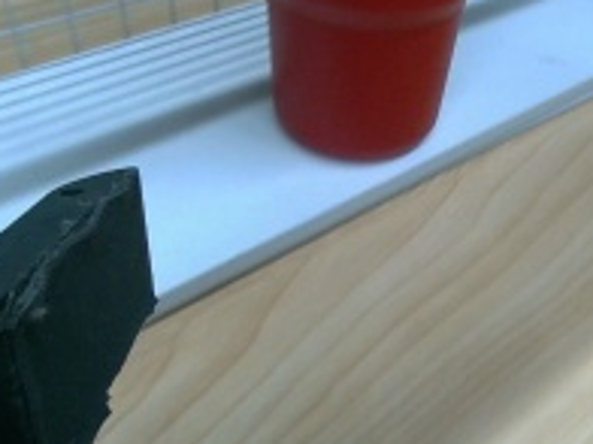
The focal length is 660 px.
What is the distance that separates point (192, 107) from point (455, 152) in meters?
0.121

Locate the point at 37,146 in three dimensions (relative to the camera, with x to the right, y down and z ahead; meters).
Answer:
(-0.108, -0.032, 0.286)

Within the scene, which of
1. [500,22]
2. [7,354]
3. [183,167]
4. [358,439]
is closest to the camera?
[7,354]

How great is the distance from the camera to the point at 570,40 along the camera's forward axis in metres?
0.359

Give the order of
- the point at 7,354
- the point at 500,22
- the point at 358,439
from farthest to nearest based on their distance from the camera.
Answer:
the point at 500,22 → the point at 358,439 → the point at 7,354

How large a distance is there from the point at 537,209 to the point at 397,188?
6.1 cm

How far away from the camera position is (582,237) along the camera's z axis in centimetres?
26.4

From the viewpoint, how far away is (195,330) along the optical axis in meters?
0.231

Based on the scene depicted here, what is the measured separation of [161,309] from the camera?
23.3 centimetres

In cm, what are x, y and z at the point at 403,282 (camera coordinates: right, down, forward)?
(4.1, 2.3, 24.6)

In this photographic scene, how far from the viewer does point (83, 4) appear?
1.275 feet

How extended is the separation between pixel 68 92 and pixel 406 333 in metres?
0.194

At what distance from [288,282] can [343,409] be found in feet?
0.181

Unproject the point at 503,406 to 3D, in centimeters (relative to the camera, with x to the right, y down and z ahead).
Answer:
(6.8, 6.1, 21.0)

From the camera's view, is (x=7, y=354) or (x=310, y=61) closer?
(x=7, y=354)

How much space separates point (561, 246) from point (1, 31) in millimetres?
305

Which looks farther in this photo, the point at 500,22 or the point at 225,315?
the point at 500,22

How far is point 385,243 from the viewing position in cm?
26.1

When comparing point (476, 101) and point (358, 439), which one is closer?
point (358, 439)

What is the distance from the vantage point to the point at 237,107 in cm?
30.6

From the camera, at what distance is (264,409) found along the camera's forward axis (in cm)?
21.0

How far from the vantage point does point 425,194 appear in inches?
11.06

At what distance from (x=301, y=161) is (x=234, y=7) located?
15.3 cm
